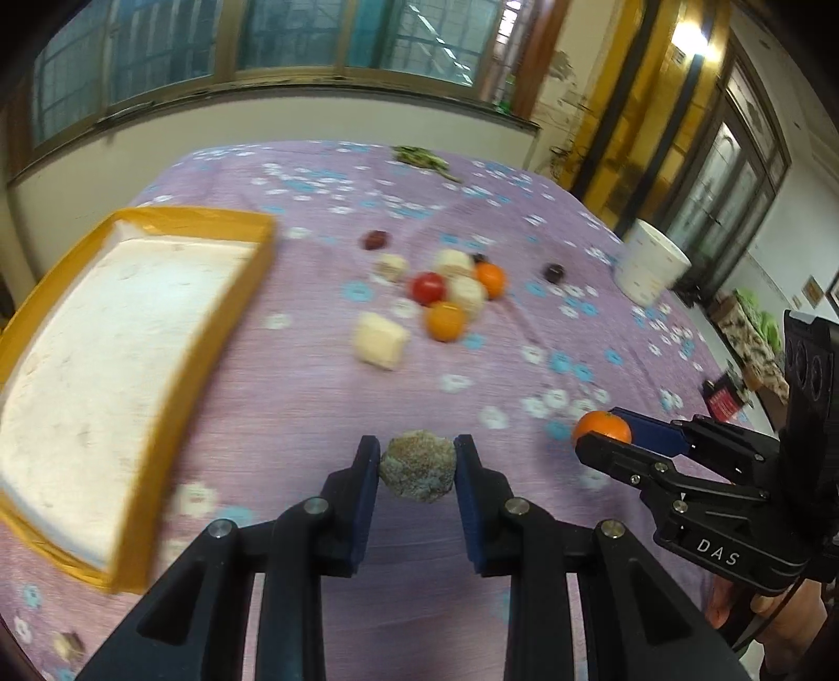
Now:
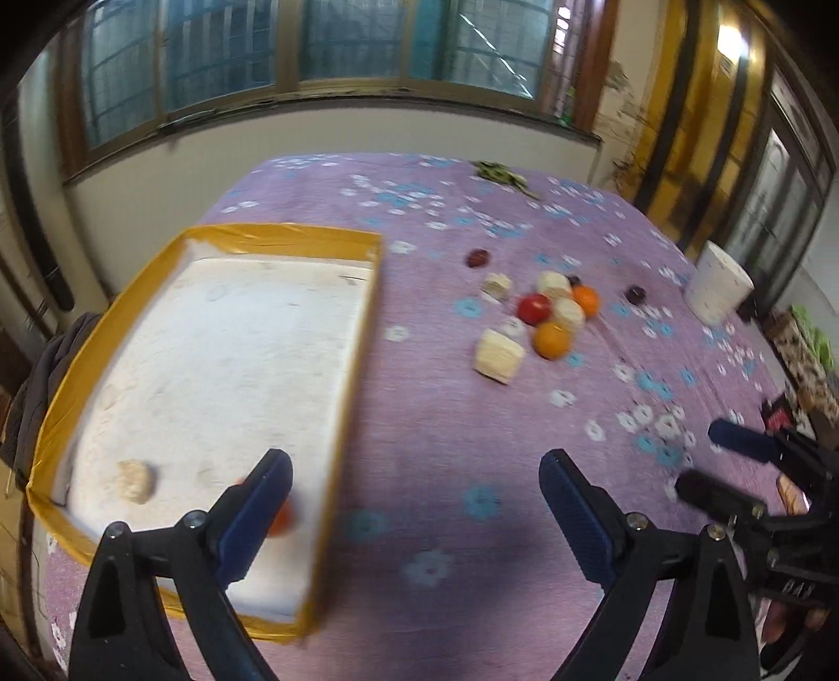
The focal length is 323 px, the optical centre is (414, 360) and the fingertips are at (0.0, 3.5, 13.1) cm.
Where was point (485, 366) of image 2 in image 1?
[362, 350]
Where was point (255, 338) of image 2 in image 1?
[147, 315]
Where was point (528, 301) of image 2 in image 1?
[421, 281]
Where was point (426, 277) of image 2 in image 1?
[317, 262]
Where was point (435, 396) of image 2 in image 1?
[306, 385]
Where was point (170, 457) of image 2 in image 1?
[62, 418]
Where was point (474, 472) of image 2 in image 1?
[339, 464]
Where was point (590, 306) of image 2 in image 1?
[493, 284]
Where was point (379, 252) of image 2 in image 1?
[272, 237]
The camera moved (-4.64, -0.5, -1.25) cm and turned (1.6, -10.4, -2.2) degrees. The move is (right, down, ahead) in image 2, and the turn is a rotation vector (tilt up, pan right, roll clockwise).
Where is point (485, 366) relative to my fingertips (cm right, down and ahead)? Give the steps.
Same point in image 1: (362, 350)
Lens distortion: small
Corrected for the turn = (362, 350) rotated by (-1.6, 10.4, 2.2) degrees = (421, 358)
Parallax in x = 421 - 485 = -64 px
Pixels from centre = 421 - 414 = 7 px
Depth = (focal length * move right - pixels from centre * move ahead) / parallax = (323 * (-4.64) - 7 * (-1.25)) / (-64) = (-1498.72 - (-8.75)) / (-64) = -1489.97 / (-64) = 23.3 cm
Right of the camera = (x - centre x) * depth / focal length = (485 - 414) * 23.3 / 323 = 5.1 cm
Down from the camera = (y - centre y) * depth / focal length = (366 - 360) * 23.3 / 323 = 0.4 cm
From the fingertips = (right, down, depth) - fingertips = (5.1, 0.4, 23.3) - (0.0, 3.5, 13.1) = (5.1, -3.1, 10.2) cm
Would the fingertips close on that exact spot? no
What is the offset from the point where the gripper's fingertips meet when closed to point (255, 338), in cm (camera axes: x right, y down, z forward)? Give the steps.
Same point in image 1: (147, 315)
Lens distortion: too large to triangulate
Depth ≈ 23.6 cm
Right of the camera ≈ -12.8 cm
Down from the camera ≈ -1.8 cm
From the fingertips = (right, down, depth) - fingertips = (-12.8, -1.8, 23.6) - (0.0, 3.5, 13.1) = (-12.8, -5.3, 10.5) cm
Would the fingertips close on that exact spot? no
